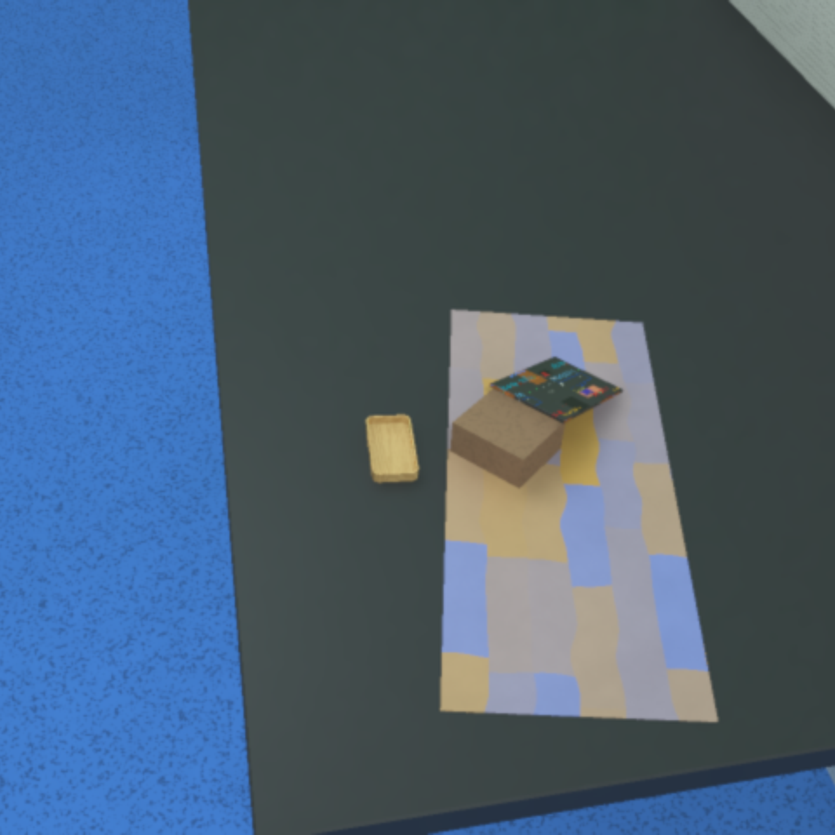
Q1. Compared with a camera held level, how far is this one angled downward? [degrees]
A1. 40

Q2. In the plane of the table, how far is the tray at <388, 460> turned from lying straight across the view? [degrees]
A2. 83

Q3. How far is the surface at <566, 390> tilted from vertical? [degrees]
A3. 73

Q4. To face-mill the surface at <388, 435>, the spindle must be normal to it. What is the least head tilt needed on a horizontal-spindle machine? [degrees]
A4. 90

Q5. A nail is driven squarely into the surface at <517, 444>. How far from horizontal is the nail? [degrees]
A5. 89

